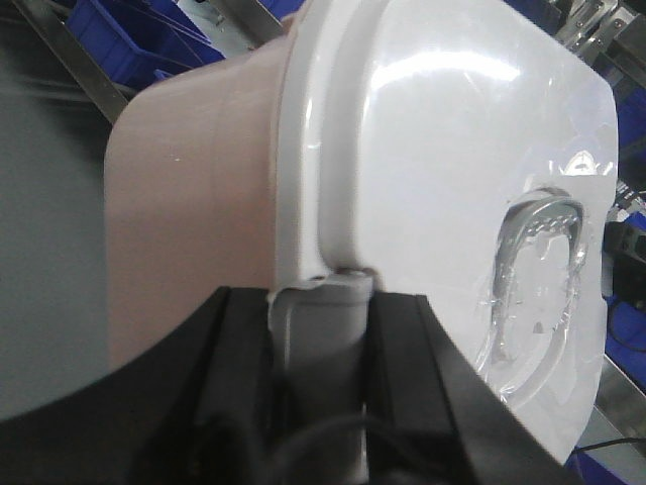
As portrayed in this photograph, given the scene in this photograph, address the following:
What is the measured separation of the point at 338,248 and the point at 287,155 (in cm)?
2.5

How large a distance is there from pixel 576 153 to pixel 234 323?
0.175 metres

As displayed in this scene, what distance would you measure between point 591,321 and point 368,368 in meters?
0.229

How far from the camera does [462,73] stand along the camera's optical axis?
5.44 inches

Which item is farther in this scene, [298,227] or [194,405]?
[298,227]

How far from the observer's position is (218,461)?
0.244 feet

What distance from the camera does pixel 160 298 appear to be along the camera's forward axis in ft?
0.515

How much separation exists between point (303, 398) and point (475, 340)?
9.2 cm

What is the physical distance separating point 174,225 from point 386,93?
0.239 ft

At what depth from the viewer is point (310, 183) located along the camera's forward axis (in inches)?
4.62

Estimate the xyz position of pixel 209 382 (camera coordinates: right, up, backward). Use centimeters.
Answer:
(-1.8, -2.8, -8.5)

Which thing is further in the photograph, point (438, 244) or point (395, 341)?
point (438, 244)

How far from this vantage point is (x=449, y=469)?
0.068 metres

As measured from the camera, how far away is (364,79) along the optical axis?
0.116 metres

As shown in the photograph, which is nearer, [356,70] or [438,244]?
[356,70]

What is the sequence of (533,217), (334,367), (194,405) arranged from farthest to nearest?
1. (533,217)
2. (334,367)
3. (194,405)

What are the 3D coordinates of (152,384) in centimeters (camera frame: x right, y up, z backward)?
(-2.5, -2.5, -7.7)

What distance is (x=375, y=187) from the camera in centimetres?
11.8

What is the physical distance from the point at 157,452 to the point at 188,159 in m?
0.093

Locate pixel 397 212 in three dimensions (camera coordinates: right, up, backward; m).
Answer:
(0.021, 0.002, -0.126)

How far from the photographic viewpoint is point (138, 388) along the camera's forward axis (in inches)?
2.97

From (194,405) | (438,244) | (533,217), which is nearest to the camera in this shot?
(194,405)

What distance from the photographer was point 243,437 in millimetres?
74
